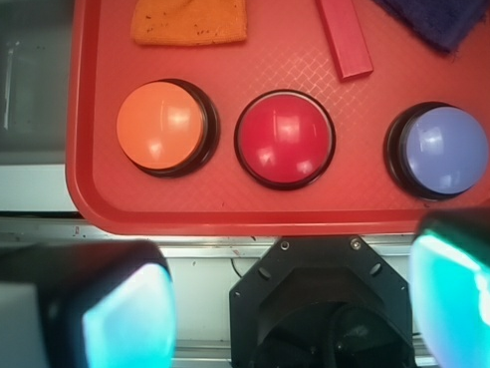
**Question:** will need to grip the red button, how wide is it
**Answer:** 80 millimetres

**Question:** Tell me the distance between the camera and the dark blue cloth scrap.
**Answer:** Somewhere near 291 millimetres.

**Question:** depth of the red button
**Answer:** Roughly 263 millimetres from the viewpoint.

